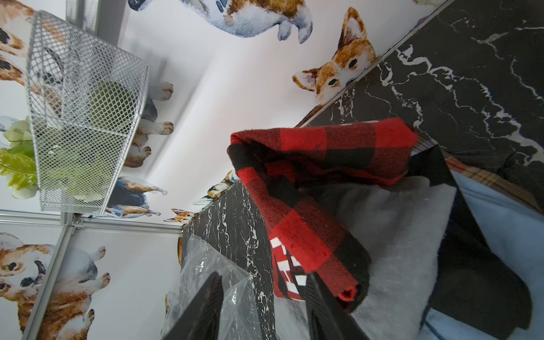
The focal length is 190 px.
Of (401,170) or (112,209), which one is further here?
(112,209)

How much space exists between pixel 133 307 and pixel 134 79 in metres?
0.83

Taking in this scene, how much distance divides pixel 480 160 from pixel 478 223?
83mm

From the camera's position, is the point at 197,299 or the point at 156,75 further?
the point at 156,75

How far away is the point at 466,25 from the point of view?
0.27 metres

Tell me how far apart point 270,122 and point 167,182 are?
1.337ft

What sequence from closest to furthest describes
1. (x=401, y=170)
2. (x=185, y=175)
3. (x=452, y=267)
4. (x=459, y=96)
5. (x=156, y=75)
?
(x=452, y=267) < (x=401, y=170) < (x=459, y=96) < (x=156, y=75) < (x=185, y=175)

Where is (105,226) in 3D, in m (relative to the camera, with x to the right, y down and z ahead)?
(-0.659, 0.208, 0.791)

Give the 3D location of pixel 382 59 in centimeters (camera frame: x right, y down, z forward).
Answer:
(23.0, -20.4, 36.9)

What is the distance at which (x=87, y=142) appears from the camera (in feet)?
0.96

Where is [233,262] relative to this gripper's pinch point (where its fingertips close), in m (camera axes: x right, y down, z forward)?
(-0.091, 0.199, 0.470)

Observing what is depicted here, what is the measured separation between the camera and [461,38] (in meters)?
0.27

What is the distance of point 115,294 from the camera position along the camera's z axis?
0.72 m

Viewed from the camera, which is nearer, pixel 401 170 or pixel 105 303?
pixel 401 170

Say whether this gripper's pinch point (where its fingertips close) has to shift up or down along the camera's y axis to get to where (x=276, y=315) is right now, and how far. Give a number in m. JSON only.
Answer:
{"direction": "down", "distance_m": 0.172}

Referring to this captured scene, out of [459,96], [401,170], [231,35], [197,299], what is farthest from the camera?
[231,35]

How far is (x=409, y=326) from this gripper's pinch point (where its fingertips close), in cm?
12.5

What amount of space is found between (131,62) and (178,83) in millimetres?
93

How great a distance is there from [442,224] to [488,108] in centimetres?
20.7

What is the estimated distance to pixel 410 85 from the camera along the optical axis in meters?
0.31

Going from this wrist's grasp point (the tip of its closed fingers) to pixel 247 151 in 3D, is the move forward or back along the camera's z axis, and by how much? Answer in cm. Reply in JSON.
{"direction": "forward", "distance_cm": 7.6}

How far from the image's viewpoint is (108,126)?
275 mm

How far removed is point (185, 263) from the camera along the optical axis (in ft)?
2.67

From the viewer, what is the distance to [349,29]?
336mm

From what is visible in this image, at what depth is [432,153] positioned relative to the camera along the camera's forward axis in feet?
0.63

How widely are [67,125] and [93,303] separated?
0.73 meters

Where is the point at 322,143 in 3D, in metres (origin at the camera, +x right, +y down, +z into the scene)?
(0.050, -0.023, 0.162)
